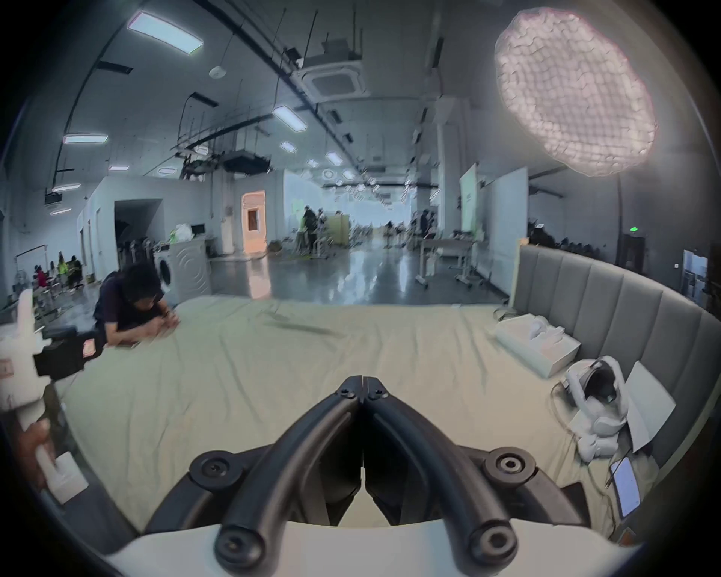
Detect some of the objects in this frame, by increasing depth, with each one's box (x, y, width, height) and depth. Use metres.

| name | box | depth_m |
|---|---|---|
| white washing machine | [154, 239, 57, 67] | 2.037 |
| gray desk | [416, 238, 61, 51] | 3.251 |
| ceiling air conditioner | [222, 150, 48, 25] | 5.245 |
| orange door | [241, 191, 26, 63] | 7.131 |

